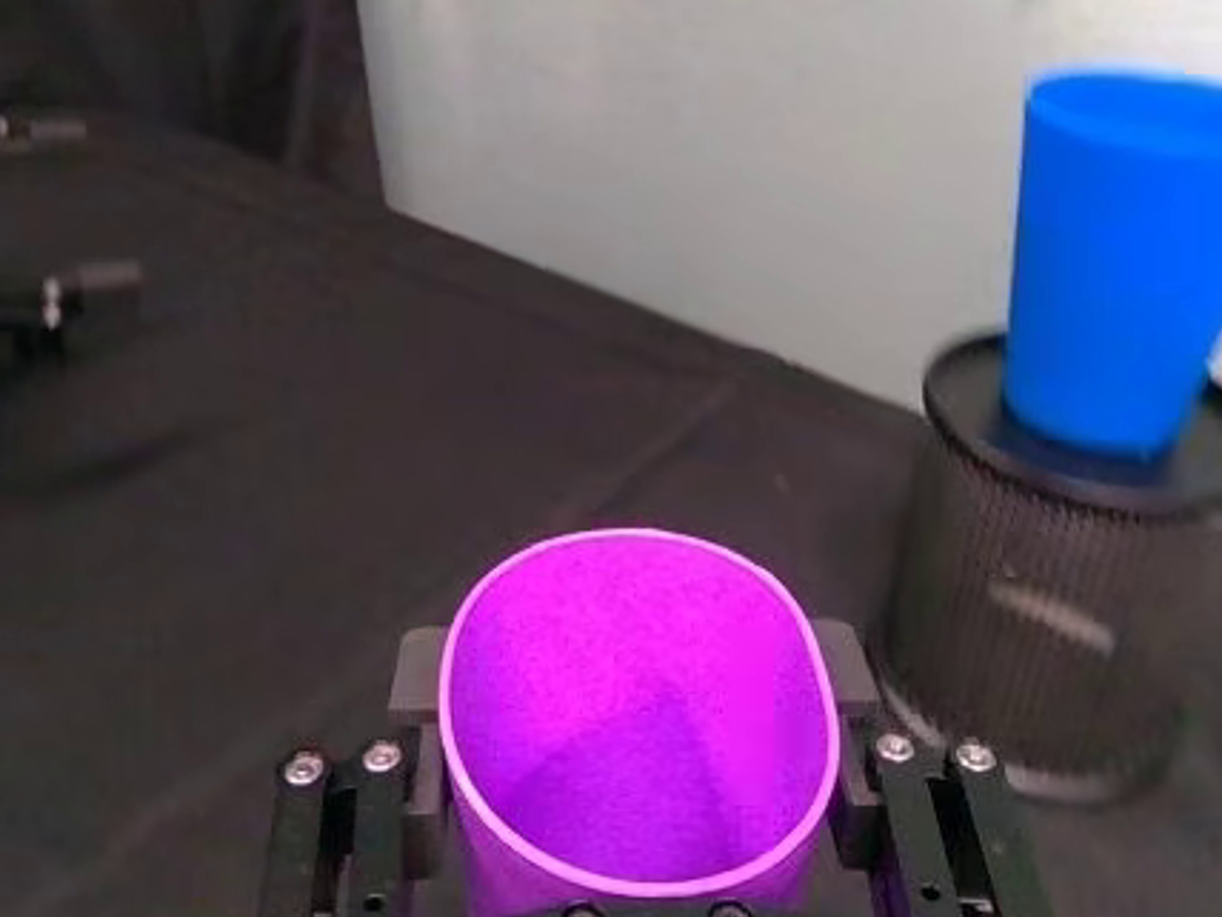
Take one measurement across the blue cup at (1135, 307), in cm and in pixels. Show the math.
Real size ≈ 9.9 cm
Opposite edges: (1106, 453), (1181, 77)
Size in pixels = √((1181 - 1106)² + (453 - 77)²) = 383 px
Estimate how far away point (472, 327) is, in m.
0.536
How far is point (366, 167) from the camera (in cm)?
100.9
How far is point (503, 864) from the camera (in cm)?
12.9
